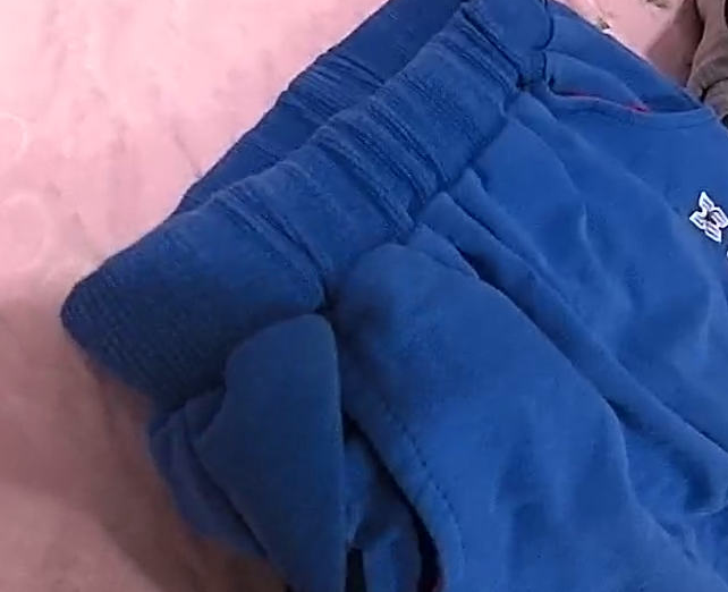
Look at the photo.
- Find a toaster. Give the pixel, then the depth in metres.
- I can't tell, because I don't see any toaster.
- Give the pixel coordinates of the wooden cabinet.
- The camera can't see the wooden cabinet from here.
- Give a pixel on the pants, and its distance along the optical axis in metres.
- (555, 304), 0.173 meters
